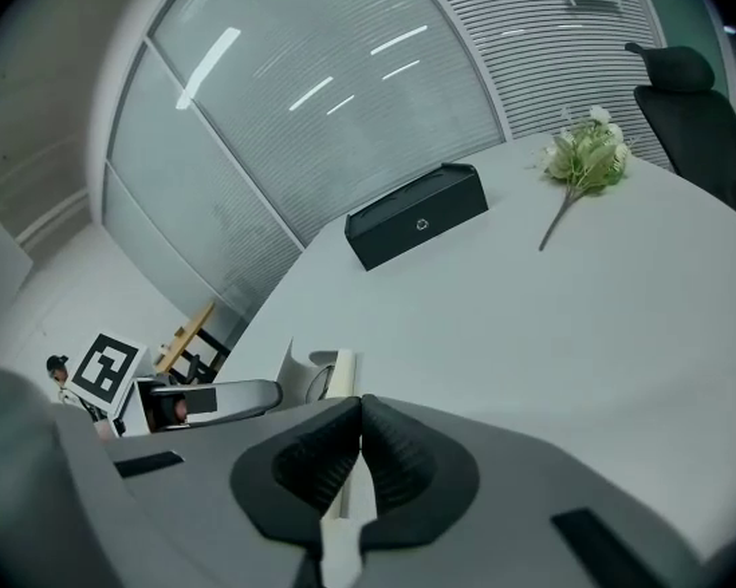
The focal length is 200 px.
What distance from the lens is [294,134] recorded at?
731 mm

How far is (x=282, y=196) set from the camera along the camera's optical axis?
933 mm

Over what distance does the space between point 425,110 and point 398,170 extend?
0.874 feet

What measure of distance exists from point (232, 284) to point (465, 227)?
1.671 meters

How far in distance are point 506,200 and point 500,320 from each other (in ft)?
0.884

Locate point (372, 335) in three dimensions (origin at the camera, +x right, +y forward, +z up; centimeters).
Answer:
(0.5, 24.8, -5.1)

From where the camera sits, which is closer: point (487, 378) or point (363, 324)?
point (487, 378)

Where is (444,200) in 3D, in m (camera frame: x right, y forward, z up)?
(0.125, 0.304, 0.152)

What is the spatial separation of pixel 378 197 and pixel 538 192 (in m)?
0.675

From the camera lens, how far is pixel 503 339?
0.158 m

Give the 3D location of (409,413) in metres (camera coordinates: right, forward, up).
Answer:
(0.019, 0.083, -0.053)

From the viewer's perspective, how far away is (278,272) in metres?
1.277

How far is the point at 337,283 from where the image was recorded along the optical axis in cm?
40.8

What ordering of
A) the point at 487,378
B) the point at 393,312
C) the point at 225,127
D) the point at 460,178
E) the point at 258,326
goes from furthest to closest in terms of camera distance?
the point at 225,127 > the point at 258,326 > the point at 460,178 > the point at 393,312 > the point at 487,378

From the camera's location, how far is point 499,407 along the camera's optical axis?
122mm

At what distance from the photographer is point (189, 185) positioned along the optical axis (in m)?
0.912

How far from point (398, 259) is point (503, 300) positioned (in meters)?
0.194

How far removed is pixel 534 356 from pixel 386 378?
132 mm

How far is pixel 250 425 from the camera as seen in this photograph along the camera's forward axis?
6.5 centimetres

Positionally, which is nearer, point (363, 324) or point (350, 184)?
point (363, 324)

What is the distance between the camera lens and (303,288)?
484mm

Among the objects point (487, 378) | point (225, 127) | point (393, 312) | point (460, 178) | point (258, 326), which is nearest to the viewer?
point (487, 378)

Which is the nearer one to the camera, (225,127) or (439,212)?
(439,212)
